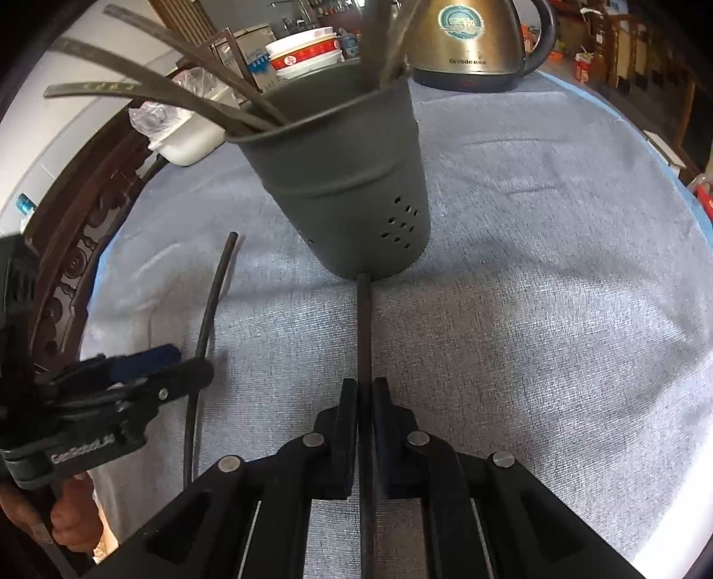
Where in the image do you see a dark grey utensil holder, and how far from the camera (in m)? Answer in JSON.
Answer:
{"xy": [343, 187], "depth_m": 0.092}

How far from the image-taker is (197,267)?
0.685 ft

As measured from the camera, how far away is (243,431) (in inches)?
5.37

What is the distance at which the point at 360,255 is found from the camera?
131 mm

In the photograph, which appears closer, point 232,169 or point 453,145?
point 453,145

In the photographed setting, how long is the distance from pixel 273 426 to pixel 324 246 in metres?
0.098

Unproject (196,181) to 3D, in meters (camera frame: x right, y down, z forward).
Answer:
(-0.232, -0.189, 0.304)

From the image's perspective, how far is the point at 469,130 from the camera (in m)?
0.193

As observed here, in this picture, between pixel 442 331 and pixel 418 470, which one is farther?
pixel 442 331

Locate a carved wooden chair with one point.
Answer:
(75,249)

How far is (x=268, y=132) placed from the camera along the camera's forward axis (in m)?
0.069

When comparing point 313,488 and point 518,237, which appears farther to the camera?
point 518,237

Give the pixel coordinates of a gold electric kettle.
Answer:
(472, 40)

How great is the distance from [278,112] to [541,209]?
166 mm

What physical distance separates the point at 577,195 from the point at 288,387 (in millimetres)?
234

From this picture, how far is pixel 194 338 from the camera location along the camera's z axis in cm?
17.5

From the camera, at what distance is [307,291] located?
162 millimetres

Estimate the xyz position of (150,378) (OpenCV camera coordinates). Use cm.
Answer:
(-10.5, 3.2, 10.5)

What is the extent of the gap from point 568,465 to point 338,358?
5.13 inches

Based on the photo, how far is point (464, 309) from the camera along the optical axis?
13.1 cm
